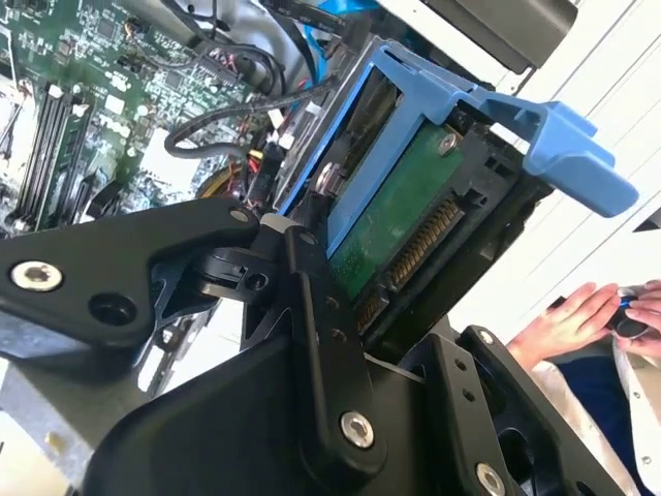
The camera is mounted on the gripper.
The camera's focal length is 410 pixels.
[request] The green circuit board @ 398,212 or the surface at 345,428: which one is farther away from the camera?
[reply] The green circuit board @ 398,212.
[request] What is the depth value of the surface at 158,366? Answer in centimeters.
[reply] 42.0 centimeters.
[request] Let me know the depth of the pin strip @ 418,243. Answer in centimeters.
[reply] 10.2 centimeters.
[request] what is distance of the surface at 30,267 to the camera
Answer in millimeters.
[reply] 65 millimeters.
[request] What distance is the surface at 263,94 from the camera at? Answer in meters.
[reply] 0.347 meters.
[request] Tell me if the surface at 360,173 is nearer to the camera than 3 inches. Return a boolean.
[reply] False
